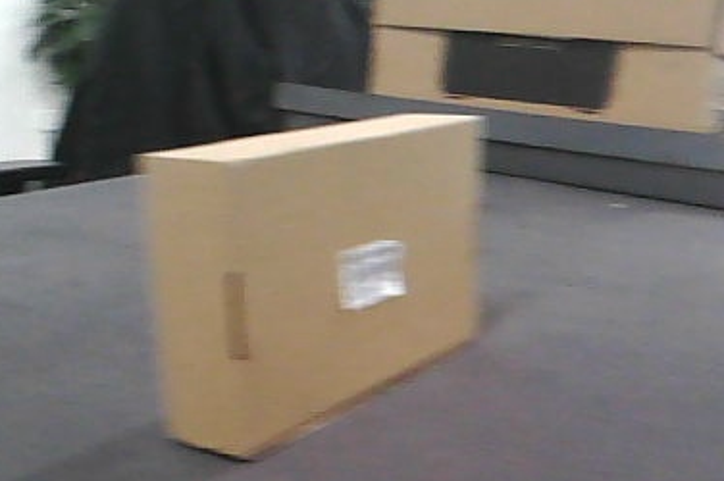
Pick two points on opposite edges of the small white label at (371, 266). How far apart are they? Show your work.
Real span ≈ 3.6 cm
Edges: (370, 243), (373, 306)
Span in the image = √((373 − 370)² + (306 − 243)²) = 63 px
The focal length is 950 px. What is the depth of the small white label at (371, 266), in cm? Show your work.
Distance = focal length × real span / span in the image = 950 × 3.6 / 63 = 54.3 cm
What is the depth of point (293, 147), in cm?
44.5
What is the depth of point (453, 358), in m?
0.597
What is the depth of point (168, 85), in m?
1.662
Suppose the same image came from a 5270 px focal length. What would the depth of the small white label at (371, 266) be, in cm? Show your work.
Distance = focal length × real span / span in the image = 5270 × 3.6 / 63 = 301.1 cm
